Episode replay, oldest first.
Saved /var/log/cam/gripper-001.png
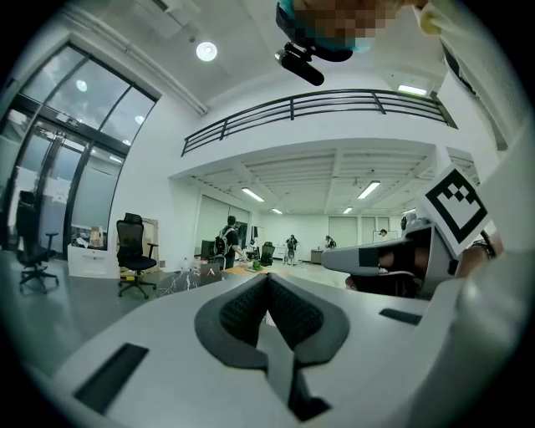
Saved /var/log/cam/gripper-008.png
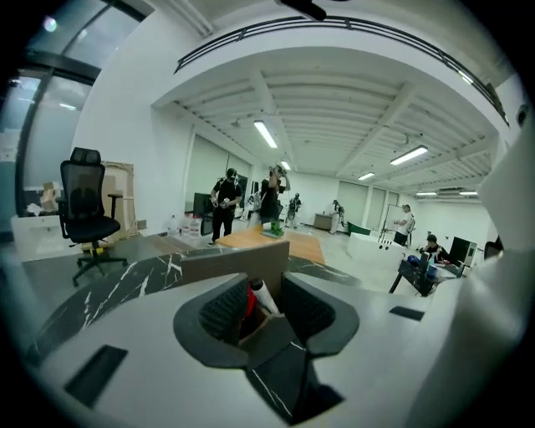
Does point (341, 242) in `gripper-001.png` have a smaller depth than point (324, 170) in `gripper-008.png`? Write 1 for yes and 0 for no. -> 0
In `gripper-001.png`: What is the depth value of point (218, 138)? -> 2.51 meters.
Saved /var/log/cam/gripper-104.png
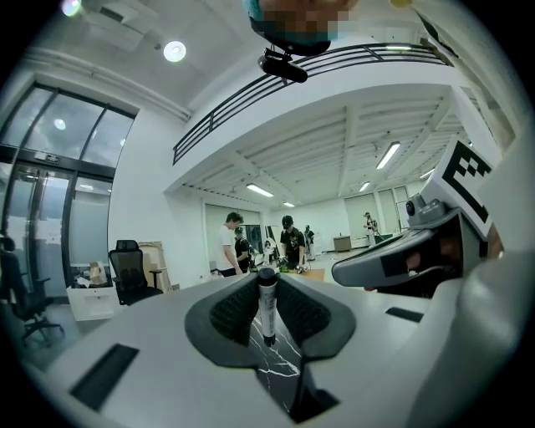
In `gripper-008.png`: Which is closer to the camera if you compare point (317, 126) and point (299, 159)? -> Point (317, 126).
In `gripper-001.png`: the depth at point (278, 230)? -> 6.97 meters.
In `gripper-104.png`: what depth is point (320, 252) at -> 5.88 meters.
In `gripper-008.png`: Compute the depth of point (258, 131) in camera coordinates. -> 3.07 meters.
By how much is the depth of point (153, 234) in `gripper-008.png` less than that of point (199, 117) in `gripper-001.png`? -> 1.21 meters.
